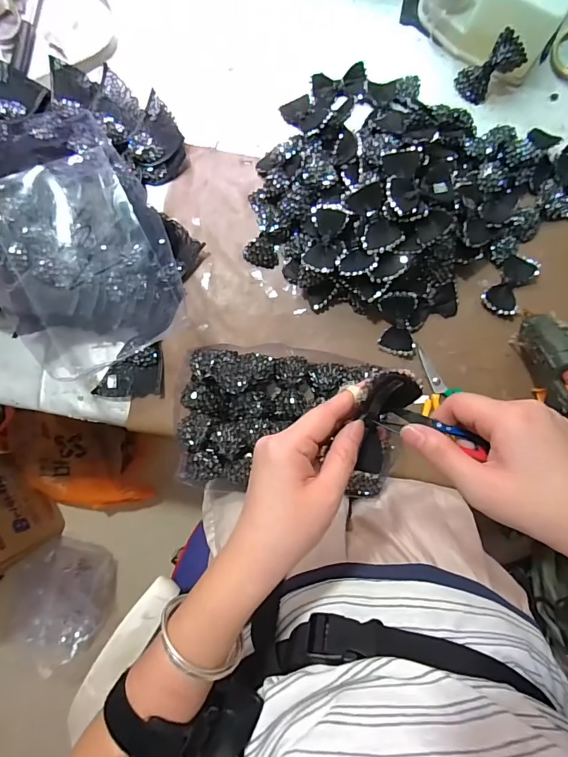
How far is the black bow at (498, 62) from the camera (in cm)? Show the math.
Edge pixels: (460, 97), (521, 41)
Real size ~ 12.6 cm
Apparent size = sqrt((521 - 460)**2 + (97 - 41)**2) = 83 px
Focal length ~ 420 px
Distance = focal length * real size / apparent size = 420 * 12.6 / 83 = 63.8 cm
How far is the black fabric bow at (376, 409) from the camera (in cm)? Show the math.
Edge pixels: (405, 373), (355, 470)
Real size ~ 8.0 cm
Apparent size = sqrt((405 - 355)**2 + (470 - 373)**2) = 109 px
Distance = focal length * real size / apparent size = 420 * 8.0 / 109 = 30.8 cm
